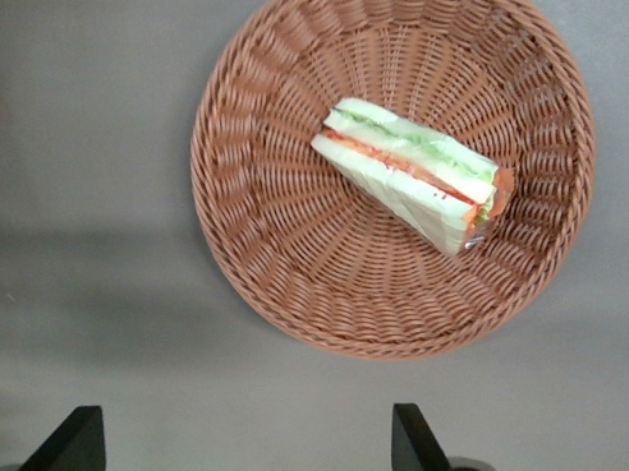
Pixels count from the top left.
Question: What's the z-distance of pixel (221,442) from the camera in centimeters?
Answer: 47.9 centimetres

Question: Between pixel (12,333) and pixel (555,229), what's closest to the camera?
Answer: pixel (555,229)

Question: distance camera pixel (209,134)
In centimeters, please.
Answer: 35.5 centimetres

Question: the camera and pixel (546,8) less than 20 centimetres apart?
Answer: no

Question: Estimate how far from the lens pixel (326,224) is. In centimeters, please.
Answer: 41.5 centimetres

